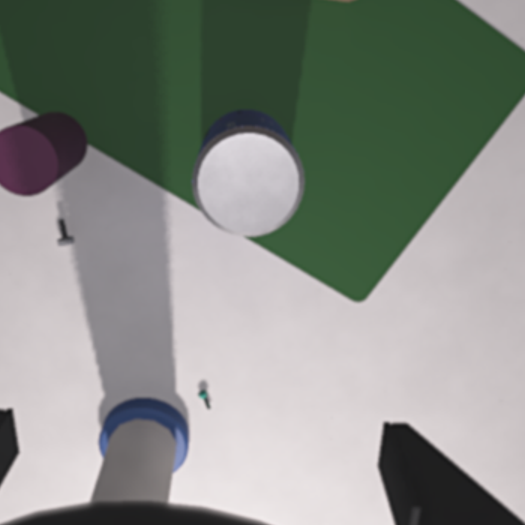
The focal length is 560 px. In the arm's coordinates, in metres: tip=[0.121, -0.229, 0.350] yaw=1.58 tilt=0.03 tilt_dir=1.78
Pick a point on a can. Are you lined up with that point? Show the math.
Can: at (248, 174)
Where the gripper would land: (222, 178)
Gap right in the picture ≈ 0.017 m
Gap up in the picture ≈ 0.003 m
Picture right, in the arm's axes = (cos(yaw), sin(yaw)) = (cos(1.58), sin(1.58)) = (-0.009, 1.000)
Picture up, in the arm's axes = (-sin(yaw), cos(yaw)) = (-1.000, -0.009)
Move = gap right · picture right + gap up · picture up = 0.017 · (-0.009, 1.000) + 0.003 · (-1.000, -0.009) = (-0.003, 0.017) m
Target = tip + move = (0.121, -0.229) + (-0.003, 0.017) = (0.118, -0.212) m
Distance to move = √((-0.003)² + 0.017²) = 0.017 m
Lined up (within 0.02 m)? 0.017 < 0.02, so yes
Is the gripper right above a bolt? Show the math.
Bolt: at (65, 236)
Where the gripper would land: (222, 178)
Gap right in the picture ≈ -0.138 m
Gap up in the picture ≈ -0.075 m
Picture right, in the arm's axes = (cos(yaw), sin(yaw)) = (cos(1.58), sin(1.58)) = (-0.009, 1.000)
Picture up, in the arm's axes = (-sin(yaw), cos(yaw)) = (-1.000, -0.009)
Move = gap right · picture right + gap up · picture up = -0.138 · (-0.009, 1.000) + (-0.075) · (-1.000, -0.009) = (0.076, -0.137) m
Target = tip + move = (0.121, -0.229) + (0.076, -0.137) = (0.197, -0.366) m
Distance to move = √(0.076² + (-0.137)²) = 0.157 m
Lined up (within 0.02 m)? 0.157 ≥ 0.02, so no
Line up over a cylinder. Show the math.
Cylinder: at (36, 153)
Where the gripper would land: (222, 178)
Gap right in the picture ≈ -0.128 m
Gap up in the picture ≈ 0.010 m
Picture right, in the arm's axes = (cos(yaw), sin(yaw)) = (cos(1.58), sin(1.58)) = (-0.009, 1.000)
Picture up, in the arm's axes = (-sin(yaw), cos(yaw)) = (-1.000, -0.009)
Move = gap right · picture right + gap up · picture up = -0.128 · (-0.009, 1.000) + 0.010 · (-1.000, -0.009) = (-0.009, -0.128) m
Target = tip + move = (0.121, -0.229) + (-0.009, -0.128) = (0.112, -0.357) m
Distance to move = √((-0.009)² + (-0.128)²) = 0.128 m
Already lined up (within 0.02 m)? 0.128 ≥ 0.02, so no
